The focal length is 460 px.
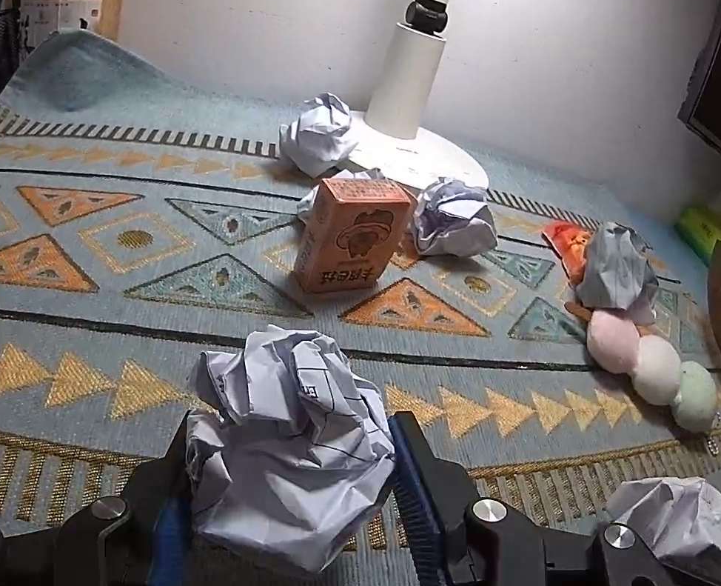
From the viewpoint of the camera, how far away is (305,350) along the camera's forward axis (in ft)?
0.326

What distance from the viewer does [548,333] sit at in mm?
261

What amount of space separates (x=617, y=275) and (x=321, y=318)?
18.8 cm

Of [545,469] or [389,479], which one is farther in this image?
[545,469]

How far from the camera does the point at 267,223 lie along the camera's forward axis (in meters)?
0.257

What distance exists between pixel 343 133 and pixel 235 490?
0.267 metres

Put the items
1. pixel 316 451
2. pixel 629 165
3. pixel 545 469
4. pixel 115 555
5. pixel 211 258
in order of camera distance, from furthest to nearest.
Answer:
pixel 629 165
pixel 211 258
pixel 545 469
pixel 316 451
pixel 115 555

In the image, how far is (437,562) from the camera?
0.228 ft

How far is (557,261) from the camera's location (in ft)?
1.121

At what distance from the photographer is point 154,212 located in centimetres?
23.4

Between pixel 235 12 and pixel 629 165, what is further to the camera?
pixel 629 165

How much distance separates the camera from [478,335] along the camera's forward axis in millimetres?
236

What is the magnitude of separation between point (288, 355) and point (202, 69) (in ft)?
1.268

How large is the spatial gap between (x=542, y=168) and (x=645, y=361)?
344mm

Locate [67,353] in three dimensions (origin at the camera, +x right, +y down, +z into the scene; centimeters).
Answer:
(-11.3, 2.3, 14.9)

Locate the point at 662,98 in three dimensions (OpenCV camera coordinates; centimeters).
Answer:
(41.6, -25.8, 47.3)

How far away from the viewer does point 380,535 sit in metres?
0.137

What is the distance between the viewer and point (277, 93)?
41.0 centimetres

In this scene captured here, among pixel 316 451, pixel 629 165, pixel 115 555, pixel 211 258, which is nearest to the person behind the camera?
pixel 115 555

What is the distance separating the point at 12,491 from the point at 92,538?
8.0 centimetres

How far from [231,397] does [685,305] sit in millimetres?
475

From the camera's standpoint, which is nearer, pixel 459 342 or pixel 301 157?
pixel 459 342

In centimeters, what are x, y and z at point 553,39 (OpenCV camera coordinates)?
(22.2, -27.6, 41.5)
